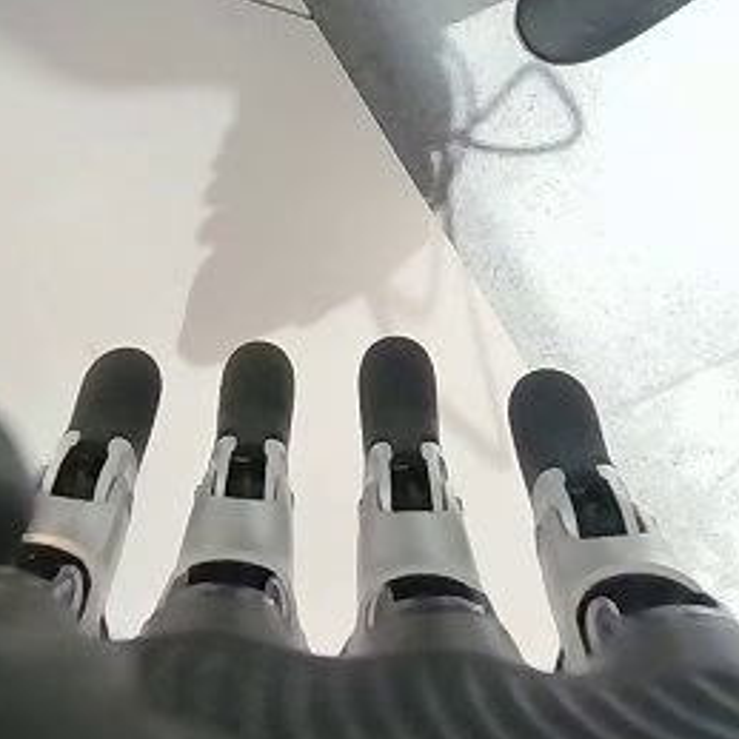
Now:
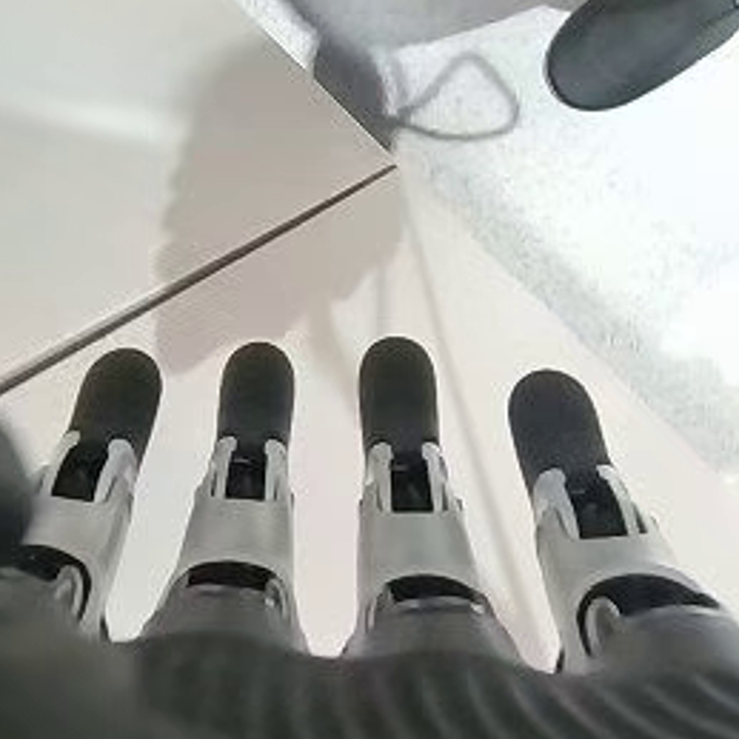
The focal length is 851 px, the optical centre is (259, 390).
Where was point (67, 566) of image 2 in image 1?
on the gripper
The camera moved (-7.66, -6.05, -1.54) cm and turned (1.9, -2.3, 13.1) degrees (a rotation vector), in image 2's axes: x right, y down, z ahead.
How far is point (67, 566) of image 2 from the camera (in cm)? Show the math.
In image 1: it moves with the camera, so can't triangulate
Estimated depth ≈ 9.1 cm
